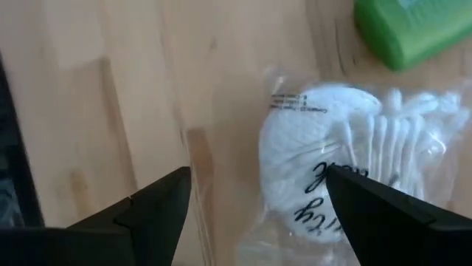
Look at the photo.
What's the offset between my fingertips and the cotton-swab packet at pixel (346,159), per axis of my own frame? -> You'd move 0.036 m right, 0.008 m up and 0.002 m back.
